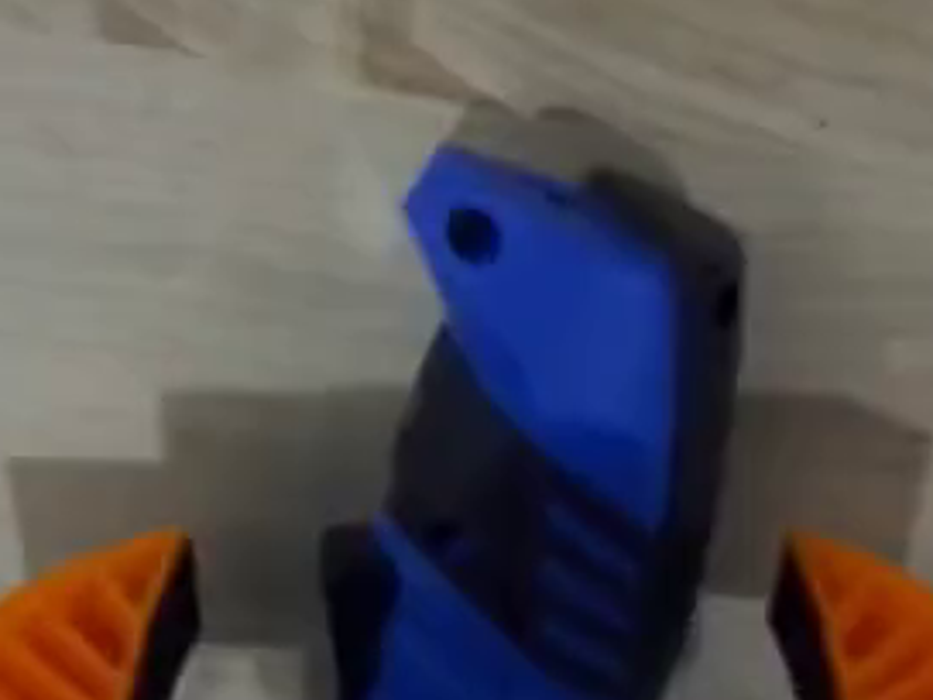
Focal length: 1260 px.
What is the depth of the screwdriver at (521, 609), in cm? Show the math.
Actual size: about 5.6 cm
Endpoints: (320, 561), (684, 648)
Apparent size = sqrt((684 - 320)^2 + (648 - 561)^2) = 374 px
Depth = focal length * actual size / apparent size = 1260 * 5.6 / 374 = 18.9 cm
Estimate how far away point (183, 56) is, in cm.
17.8
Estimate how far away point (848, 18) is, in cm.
17.5
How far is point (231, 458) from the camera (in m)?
0.21
